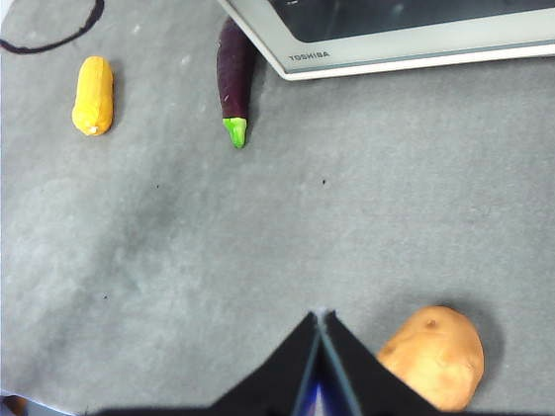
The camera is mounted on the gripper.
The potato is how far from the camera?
10.9 inches.
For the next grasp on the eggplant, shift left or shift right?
Left.
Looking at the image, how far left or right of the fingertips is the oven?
Right: 3.2 inches.
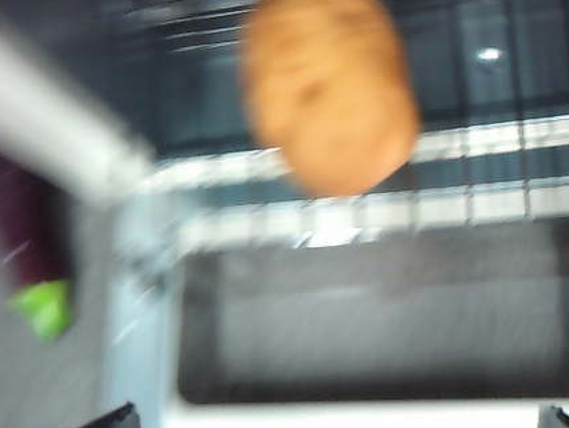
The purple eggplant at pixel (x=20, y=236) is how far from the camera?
13.3 inches.
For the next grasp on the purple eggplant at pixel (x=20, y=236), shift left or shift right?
Left.
